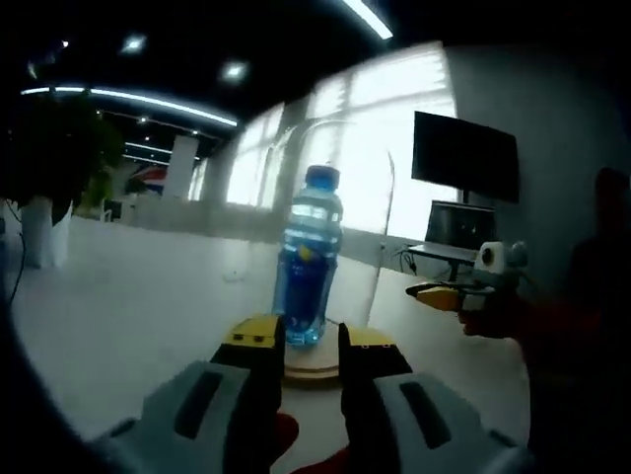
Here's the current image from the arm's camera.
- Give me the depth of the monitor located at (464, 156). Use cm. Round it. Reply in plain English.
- About 81 cm from the camera.
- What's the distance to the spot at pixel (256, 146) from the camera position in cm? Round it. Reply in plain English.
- Estimated at 335 cm.
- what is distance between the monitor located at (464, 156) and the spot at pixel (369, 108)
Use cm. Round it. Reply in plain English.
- That's roughly 126 cm.
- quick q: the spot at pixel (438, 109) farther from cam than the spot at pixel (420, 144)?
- Yep
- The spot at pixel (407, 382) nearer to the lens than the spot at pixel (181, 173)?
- Yep
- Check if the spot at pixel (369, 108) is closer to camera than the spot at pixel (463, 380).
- Nope
